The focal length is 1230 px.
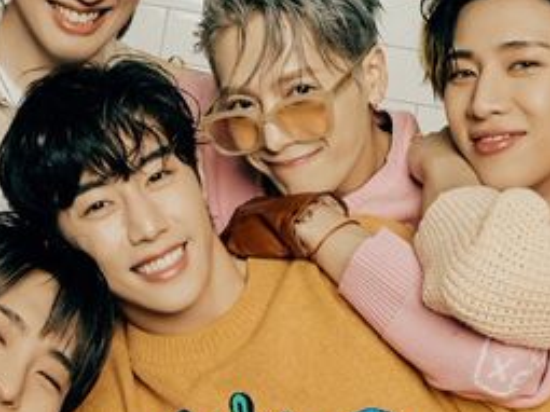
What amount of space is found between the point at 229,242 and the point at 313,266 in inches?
5.3

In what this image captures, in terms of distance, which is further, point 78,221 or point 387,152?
point 387,152

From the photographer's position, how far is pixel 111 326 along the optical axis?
153cm

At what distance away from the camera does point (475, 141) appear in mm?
1746

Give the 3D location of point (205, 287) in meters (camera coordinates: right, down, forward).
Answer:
(-0.09, 0.11, 1.60)

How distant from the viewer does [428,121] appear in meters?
3.55

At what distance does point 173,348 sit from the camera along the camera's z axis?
63.2 inches

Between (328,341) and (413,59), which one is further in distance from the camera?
(413,59)

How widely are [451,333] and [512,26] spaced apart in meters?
0.46

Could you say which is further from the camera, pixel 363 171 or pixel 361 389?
pixel 363 171

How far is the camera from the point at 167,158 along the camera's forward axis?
161 cm

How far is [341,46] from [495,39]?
22 cm

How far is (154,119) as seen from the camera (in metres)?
1.64

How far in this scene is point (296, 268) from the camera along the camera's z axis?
5.41ft

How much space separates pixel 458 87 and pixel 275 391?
51 centimetres

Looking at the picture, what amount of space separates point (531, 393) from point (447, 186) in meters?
0.33

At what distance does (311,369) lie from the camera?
157cm

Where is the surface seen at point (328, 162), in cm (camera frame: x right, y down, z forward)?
(8, -6, 177)

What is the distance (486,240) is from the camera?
1.42 metres

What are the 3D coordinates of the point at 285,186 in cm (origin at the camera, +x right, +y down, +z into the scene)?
(1, -3, 180)

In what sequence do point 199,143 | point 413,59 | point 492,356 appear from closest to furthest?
point 492,356 → point 199,143 → point 413,59

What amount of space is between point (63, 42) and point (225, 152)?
29cm

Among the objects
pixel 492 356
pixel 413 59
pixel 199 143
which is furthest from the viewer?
pixel 413 59
